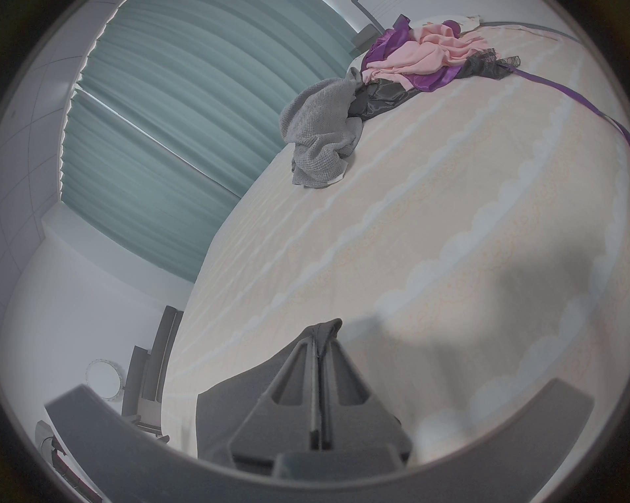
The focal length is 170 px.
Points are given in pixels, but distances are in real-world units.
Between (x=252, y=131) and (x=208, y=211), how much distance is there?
35.72 inches

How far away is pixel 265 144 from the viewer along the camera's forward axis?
4.070 feet

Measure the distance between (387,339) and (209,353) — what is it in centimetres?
34.2

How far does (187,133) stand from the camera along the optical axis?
101.9 centimetres

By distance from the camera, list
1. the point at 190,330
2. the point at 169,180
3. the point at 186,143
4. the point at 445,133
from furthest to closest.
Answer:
the point at 169,180
the point at 186,143
the point at 190,330
the point at 445,133

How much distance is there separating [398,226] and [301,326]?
0.387 ft

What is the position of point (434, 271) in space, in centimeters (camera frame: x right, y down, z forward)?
(7.2, 1.2, 9.1)

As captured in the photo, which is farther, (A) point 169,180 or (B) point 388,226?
(A) point 169,180

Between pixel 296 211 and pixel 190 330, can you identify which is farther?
pixel 190 330

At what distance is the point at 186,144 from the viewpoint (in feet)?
3.52

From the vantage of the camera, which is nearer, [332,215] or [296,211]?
[332,215]

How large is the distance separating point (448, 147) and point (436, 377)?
179 millimetres

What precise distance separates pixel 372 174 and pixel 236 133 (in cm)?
145.8

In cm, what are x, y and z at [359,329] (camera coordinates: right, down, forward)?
(3.0, 5.3, 10.8)

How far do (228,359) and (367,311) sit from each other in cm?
22.6

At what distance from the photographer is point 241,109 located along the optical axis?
1012 millimetres

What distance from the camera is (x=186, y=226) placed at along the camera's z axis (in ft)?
5.33

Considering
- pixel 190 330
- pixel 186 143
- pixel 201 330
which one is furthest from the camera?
pixel 186 143

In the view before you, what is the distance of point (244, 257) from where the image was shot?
36.6cm

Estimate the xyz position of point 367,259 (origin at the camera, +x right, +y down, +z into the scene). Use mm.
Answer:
(42, 6, 132)

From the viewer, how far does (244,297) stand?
10.56 inches

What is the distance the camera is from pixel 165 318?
5.445ft

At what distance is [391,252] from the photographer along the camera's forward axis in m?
0.12
